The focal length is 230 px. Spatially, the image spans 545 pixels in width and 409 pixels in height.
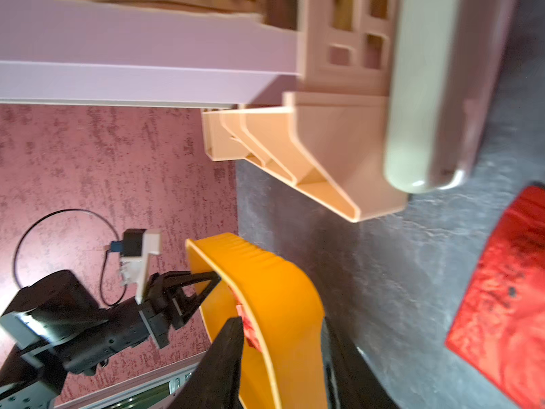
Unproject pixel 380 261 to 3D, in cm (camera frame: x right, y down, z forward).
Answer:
(9.1, 4.4, 19.0)

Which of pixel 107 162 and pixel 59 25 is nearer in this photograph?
pixel 59 25

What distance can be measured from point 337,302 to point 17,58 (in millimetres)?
285

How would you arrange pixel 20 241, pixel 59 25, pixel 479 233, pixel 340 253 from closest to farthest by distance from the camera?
pixel 59 25
pixel 479 233
pixel 340 253
pixel 20 241

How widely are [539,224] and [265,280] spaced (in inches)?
6.51

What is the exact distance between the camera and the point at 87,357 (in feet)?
1.007

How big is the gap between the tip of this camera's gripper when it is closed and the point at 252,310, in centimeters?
8.0

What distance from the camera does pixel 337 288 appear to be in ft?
0.826

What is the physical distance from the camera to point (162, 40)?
10.5cm

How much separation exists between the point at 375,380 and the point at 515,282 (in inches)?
3.33

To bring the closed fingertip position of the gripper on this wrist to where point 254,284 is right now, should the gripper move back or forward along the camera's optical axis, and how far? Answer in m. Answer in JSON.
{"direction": "forward", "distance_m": 0.095}

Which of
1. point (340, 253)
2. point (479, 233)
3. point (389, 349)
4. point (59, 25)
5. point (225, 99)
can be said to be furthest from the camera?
point (340, 253)

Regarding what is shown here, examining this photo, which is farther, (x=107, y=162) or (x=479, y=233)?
(x=107, y=162)

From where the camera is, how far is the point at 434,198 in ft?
0.468

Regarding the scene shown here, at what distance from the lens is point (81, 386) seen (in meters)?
0.692

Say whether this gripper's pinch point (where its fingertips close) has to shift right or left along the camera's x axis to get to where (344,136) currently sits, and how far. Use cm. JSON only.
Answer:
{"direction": "right", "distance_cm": 3.7}

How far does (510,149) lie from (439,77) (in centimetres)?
5.0

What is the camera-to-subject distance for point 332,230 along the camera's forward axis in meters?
0.249

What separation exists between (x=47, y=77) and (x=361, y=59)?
155 millimetres

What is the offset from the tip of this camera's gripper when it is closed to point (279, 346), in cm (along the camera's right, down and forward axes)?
(0.2, 4.4, 6.8)

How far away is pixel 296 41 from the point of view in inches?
4.72

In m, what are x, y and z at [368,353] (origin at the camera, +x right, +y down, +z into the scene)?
(0.091, 0.132, 0.217)

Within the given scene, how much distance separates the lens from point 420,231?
0.154 m

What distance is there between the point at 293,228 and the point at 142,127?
464mm

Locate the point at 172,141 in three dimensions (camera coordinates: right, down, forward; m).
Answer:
(-0.258, -0.153, 0.598)

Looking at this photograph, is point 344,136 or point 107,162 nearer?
point 344,136

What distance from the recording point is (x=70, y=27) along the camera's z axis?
0.311 feet
